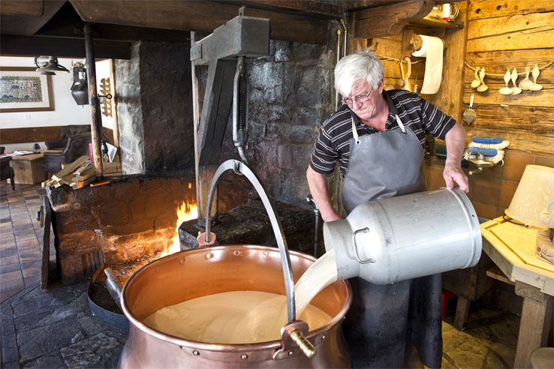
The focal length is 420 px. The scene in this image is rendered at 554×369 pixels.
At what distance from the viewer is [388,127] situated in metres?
2.11

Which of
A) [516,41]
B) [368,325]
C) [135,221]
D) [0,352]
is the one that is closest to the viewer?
[368,325]

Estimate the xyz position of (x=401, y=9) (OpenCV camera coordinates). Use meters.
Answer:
(0.78, -1.10, 2.61)

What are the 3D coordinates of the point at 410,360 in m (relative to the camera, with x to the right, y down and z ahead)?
(0.74, 0.98, 2.33)

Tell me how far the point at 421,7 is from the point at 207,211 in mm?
1769

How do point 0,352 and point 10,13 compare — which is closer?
point 10,13

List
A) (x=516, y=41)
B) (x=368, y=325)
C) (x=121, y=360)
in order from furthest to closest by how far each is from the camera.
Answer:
(x=516, y=41)
(x=368, y=325)
(x=121, y=360)

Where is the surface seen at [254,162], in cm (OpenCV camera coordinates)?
(-22, -21, 402)

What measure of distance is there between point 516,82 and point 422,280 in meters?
2.33

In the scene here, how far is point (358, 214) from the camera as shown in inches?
63.7

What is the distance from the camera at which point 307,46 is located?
3264mm

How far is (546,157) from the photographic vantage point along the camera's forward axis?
3.36m

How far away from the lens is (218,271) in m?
2.03

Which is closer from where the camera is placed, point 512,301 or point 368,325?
point 368,325

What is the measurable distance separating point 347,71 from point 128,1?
4.27 ft

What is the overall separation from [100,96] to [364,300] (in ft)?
12.6

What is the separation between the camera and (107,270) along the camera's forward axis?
349 centimetres

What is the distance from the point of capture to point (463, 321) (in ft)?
11.6

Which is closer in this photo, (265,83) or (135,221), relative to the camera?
(265,83)

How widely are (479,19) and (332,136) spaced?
253cm

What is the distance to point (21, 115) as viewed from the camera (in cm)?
1097

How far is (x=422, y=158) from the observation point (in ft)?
7.02

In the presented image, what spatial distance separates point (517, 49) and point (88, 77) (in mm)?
4003
